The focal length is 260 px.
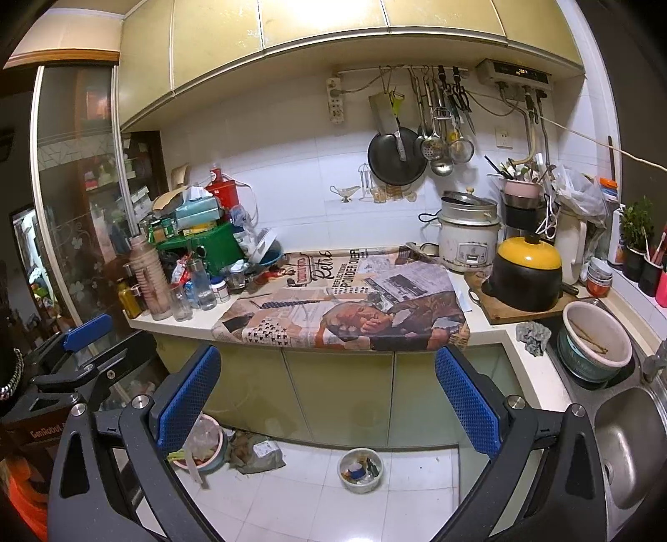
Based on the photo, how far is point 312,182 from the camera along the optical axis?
1046mm

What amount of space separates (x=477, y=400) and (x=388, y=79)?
1.05 meters

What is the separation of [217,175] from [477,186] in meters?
1.15

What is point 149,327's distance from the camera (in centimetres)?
85.2

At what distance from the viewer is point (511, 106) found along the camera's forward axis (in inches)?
26.61

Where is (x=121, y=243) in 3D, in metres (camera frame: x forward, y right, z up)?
(0.940, -0.984, 0.154)

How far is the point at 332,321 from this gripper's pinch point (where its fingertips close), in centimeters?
59.7

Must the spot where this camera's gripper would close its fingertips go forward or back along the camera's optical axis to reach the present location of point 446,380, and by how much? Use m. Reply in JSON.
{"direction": "back", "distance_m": 0.025}

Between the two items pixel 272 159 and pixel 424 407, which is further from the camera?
pixel 272 159

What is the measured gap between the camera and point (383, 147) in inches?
33.62

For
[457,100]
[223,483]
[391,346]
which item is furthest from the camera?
[223,483]

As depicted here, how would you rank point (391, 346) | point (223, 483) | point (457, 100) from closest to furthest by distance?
point (391, 346) < point (457, 100) < point (223, 483)

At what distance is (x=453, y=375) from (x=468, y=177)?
1.06 metres

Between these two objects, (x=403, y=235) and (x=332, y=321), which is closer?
(x=332, y=321)

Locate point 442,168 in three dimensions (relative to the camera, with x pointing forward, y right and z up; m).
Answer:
(0.842, 0.441, 0.405)

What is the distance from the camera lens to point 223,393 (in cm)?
95.7

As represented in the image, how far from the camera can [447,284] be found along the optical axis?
0.81 metres

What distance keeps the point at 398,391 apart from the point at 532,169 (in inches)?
35.63

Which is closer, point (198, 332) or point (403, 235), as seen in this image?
point (198, 332)

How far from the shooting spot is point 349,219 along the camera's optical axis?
1.09 m

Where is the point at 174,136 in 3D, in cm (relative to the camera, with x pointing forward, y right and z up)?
(103.6, -80.1, 73.6)

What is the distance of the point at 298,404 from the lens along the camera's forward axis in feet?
2.86

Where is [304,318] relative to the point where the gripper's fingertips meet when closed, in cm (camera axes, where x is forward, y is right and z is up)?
(62.4, -6.6, -9.1)

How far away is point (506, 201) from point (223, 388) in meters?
1.37

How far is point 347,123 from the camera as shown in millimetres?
899

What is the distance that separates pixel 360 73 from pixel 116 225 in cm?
126.2

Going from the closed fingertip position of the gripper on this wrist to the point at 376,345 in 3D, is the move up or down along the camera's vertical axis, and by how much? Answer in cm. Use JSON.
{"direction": "down", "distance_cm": 14.2}
